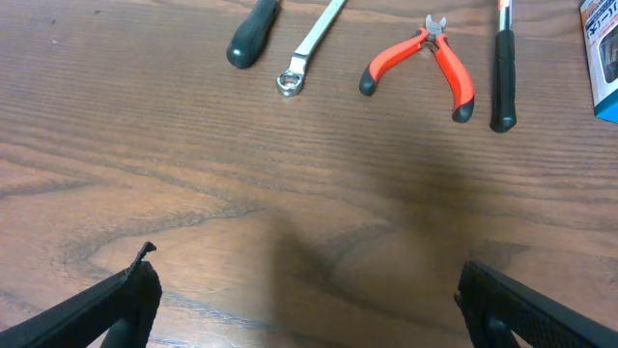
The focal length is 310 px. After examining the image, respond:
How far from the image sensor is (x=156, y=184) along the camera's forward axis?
202 millimetres

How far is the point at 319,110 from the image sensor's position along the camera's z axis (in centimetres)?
22.7

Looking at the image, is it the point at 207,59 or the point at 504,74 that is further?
the point at 207,59

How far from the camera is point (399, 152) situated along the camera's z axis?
0.688 ft

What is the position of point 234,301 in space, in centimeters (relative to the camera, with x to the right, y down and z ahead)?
(-3.9, 7.0, 16.9)

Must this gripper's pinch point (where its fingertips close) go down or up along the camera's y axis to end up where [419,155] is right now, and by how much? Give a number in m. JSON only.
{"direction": "up", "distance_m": 0.047}

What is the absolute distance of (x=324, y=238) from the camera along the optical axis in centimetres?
18.4

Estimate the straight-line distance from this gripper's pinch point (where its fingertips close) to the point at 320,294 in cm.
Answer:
8.2

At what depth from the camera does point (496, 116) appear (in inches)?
8.36

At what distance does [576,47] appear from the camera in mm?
251

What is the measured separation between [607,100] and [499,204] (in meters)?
0.11

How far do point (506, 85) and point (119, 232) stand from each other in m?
0.27

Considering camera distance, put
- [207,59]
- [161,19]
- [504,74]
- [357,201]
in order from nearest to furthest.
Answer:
1. [357,201]
2. [504,74]
3. [207,59]
4. [161,19]

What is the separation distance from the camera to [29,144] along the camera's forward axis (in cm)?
21.8

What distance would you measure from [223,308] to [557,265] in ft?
0.61

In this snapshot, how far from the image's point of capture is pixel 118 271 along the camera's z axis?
0.18 meters

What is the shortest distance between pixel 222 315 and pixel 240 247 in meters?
0.04

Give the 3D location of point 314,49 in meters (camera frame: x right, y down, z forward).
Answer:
(0.007, -0.100, 0.255)

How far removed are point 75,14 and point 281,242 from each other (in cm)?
28.4

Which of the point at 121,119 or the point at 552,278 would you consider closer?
the point at 552,278

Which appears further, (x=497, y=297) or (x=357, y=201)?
(x=357, y=201)

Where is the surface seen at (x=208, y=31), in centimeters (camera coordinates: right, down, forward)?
(-8.4, -12.1, 26.8)

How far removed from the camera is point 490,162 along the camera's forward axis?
0.671ft

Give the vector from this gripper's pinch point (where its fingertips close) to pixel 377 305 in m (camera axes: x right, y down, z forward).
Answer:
(0.038, 0.036, 0.072)

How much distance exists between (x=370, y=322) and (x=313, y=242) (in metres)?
0.05

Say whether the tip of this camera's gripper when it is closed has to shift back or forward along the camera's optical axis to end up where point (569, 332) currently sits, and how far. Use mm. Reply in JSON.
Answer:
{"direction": "back", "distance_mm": 38}

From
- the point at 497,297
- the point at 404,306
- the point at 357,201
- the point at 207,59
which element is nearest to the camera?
the point at 497,297
